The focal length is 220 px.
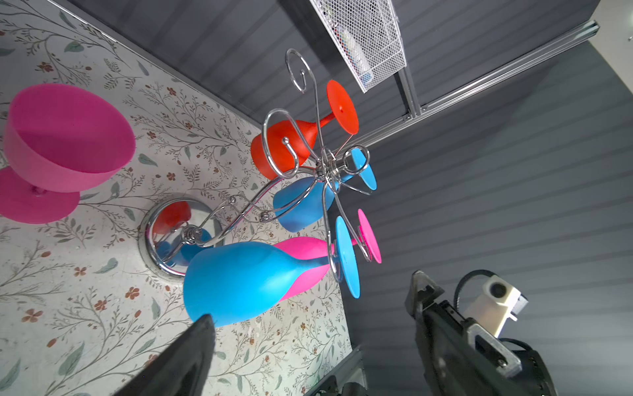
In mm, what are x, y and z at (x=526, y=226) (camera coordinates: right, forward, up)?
(612, 646, -77)

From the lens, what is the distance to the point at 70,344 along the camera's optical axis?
0.266 meters

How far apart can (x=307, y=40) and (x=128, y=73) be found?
0.380 metres

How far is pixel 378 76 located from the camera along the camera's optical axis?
0.510 m

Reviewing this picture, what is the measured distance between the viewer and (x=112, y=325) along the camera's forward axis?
300mm

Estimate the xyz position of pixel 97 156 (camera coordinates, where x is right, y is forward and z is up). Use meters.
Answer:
(-0.253, 0.256, 0.045)

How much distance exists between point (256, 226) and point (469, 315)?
0.474 m

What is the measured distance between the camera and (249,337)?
465 mm

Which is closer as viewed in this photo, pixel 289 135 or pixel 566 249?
pixel 289 135

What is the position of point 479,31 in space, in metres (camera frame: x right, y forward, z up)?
(0.441, 0.597, 0.421)

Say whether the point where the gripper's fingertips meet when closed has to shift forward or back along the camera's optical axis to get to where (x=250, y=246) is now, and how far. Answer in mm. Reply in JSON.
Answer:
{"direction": "forward", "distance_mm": 134}

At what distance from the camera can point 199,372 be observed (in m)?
0.083

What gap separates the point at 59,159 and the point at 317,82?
57.3 centimetres

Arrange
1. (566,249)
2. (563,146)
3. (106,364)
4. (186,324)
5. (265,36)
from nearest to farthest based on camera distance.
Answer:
(106,364) → (186,324) → (265,36) → (566,249) → (563,146)

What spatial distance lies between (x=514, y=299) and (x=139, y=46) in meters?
0.811

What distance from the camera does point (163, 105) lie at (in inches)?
18.19

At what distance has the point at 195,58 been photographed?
526 mm

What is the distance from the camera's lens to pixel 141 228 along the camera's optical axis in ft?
1.182

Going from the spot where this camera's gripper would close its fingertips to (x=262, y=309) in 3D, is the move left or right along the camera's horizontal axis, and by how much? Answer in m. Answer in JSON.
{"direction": "left", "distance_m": 0.054}

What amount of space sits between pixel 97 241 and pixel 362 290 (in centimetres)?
79.0

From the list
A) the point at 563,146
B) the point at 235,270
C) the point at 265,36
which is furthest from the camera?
the point at 563,146

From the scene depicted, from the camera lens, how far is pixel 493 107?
29.36 inches

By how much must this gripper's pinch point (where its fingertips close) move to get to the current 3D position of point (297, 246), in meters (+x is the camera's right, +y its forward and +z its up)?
(-0.027, 0.228, -0.016)

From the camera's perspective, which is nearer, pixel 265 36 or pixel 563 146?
pixel 265 36

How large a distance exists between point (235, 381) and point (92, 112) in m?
0.453

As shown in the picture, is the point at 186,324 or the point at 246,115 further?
the point at 246,115

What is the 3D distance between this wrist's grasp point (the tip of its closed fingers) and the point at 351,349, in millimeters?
835
